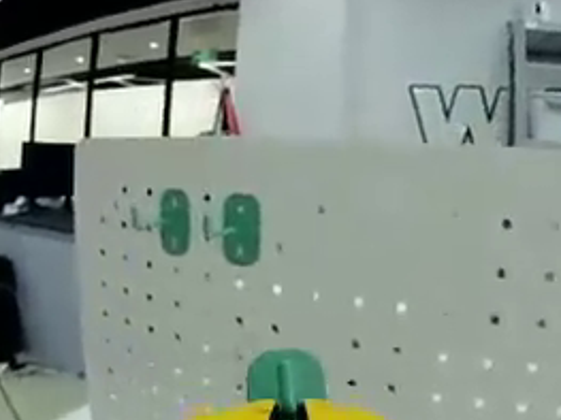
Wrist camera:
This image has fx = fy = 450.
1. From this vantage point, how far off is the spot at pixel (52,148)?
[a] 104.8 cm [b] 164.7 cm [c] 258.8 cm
[c] 258.8 cm
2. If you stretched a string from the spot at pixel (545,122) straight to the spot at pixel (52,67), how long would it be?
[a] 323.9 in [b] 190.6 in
[b] 190.6 in
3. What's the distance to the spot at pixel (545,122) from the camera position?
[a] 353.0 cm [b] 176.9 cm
[b] 176.9 cm
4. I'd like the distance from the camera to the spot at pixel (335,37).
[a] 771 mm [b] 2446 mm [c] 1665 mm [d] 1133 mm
[b] 2446 mm
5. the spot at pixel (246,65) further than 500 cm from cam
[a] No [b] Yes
[a] No
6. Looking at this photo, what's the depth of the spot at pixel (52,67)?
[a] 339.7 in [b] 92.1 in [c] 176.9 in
[c] 176.9 in
